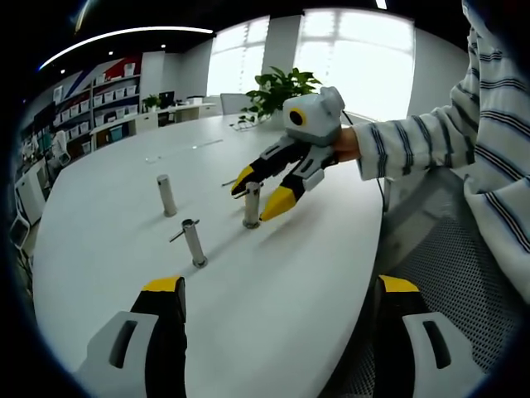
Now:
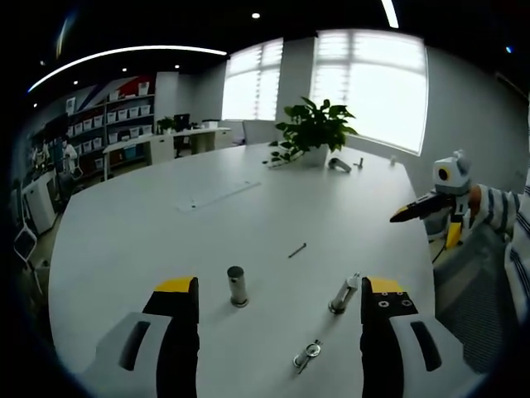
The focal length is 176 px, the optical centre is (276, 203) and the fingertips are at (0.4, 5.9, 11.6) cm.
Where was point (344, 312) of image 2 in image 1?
[258, 227]
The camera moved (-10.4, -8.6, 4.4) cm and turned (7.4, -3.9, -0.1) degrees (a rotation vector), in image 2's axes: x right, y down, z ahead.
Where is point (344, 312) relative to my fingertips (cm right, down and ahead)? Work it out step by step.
In image 1: (258, 227)
Lens distortion: too large to triangulate
Depth by eye: about 20.2 cm
Right of the camera: about 9.7 cm
Down from the camera: about 15.6 cm
Offset = (right, down, depth) - fingertips = (9.7, 15.6, 20.2) - (0.4, 5.9, 11.6) = (9.3, 9.7, 8.6) cm
Between the fingers? no
